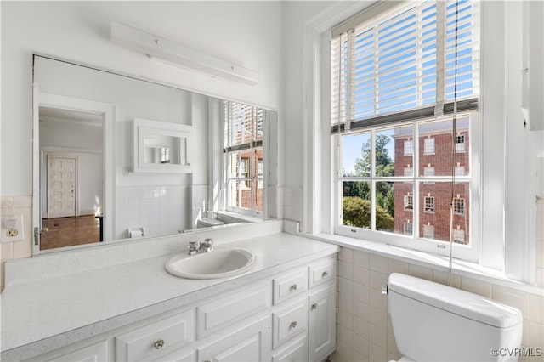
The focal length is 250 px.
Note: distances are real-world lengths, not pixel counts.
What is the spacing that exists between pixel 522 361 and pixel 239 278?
3.95 ft

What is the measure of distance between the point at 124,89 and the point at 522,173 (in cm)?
188

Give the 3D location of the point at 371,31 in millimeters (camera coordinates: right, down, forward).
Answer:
(643, -966, 1632)

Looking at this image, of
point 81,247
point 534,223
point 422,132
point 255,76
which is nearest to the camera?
point 534,223

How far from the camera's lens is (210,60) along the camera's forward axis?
4.94 feet

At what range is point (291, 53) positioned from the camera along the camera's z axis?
1.99 m

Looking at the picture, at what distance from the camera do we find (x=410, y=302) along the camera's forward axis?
44.4 inches

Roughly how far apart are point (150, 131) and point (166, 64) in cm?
40

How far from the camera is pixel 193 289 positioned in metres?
0.99

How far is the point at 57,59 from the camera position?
3.76 ft

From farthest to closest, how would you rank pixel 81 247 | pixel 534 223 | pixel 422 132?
1. pixel 422 132
2. pixel 81 247
3. pixel 534 223

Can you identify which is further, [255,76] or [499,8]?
[255,76]

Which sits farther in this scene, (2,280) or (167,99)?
(167,99)

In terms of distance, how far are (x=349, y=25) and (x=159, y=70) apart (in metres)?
1.25

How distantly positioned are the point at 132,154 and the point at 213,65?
698 millimetres

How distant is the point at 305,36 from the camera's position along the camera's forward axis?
1878 mm

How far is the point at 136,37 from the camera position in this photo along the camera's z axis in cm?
126

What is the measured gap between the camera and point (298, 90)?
6.39 ft

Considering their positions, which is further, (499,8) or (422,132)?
(422,132)

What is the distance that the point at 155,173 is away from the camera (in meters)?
1.46

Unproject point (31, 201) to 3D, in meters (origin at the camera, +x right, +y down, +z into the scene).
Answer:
(-1.04, 0.09, 1.10)

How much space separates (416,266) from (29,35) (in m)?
2.10

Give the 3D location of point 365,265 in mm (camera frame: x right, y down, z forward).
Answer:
(554, 503, 1508)
